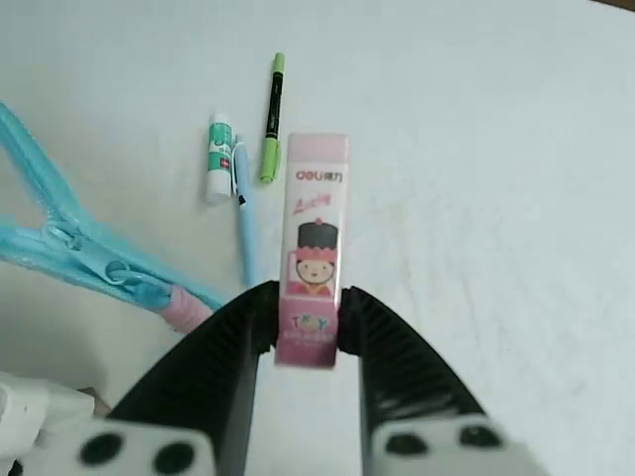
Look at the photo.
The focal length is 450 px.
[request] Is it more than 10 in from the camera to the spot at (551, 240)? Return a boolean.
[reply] true
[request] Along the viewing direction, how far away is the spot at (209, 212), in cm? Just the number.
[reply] 40.6
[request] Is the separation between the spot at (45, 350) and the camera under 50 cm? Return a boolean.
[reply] true
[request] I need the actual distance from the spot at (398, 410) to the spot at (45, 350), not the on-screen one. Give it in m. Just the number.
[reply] 0.372
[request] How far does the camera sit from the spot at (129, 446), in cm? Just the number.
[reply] 7.5
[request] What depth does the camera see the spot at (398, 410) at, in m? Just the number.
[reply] 0.088
